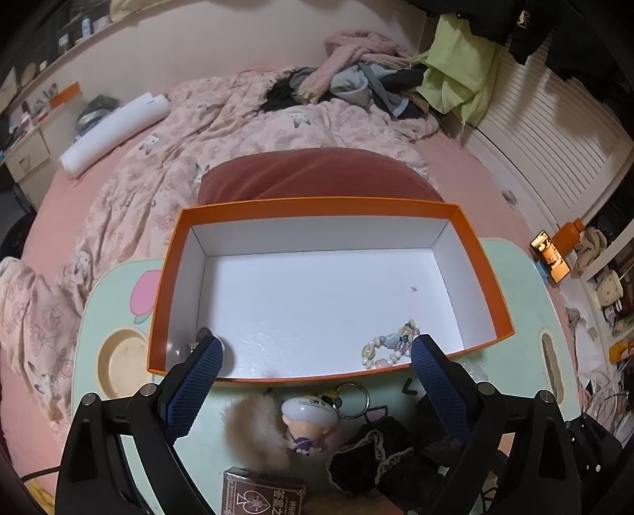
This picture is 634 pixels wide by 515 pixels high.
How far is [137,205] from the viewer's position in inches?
16.31

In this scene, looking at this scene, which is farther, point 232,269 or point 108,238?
point 108,238

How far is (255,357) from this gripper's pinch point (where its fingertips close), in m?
0.068

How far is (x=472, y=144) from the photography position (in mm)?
765

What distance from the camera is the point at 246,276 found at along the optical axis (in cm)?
20.5

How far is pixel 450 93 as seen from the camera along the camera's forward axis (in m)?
0.656

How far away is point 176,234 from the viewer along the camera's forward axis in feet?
0.510

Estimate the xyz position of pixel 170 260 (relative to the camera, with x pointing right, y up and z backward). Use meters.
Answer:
(-0.099, 0.005, -0.144)

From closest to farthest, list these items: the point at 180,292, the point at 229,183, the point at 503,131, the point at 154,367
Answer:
the point at 154,367 < the point at 180,292 < the point at 229,183 < the point at 503,131

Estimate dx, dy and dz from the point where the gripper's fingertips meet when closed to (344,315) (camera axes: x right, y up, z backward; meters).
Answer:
(0.023, -0.003, -0.062)

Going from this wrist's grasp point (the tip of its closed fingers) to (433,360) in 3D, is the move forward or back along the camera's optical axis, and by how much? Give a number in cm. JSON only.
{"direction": "back", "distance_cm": 4.7}

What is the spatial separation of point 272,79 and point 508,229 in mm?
964

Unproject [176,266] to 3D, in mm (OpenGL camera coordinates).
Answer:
(-98, 2, -151)

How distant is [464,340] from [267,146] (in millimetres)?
463

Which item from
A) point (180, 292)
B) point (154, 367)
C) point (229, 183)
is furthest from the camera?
point (229, 183)

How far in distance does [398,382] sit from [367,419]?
0.039m

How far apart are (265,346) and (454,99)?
1039 mm

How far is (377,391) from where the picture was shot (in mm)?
167

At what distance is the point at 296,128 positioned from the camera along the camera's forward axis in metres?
0.454

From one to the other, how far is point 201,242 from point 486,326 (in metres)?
0.245

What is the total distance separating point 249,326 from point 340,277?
0.087 meters

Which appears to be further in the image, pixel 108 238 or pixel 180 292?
pixel 108 238

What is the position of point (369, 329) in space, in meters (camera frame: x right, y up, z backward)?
(0.042, -0.048, -0.187)

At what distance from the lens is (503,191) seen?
636 millimetres

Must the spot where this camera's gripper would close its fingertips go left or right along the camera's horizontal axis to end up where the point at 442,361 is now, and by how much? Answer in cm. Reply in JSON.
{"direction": "right", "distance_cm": 4.9}

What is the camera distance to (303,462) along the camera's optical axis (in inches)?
5.31
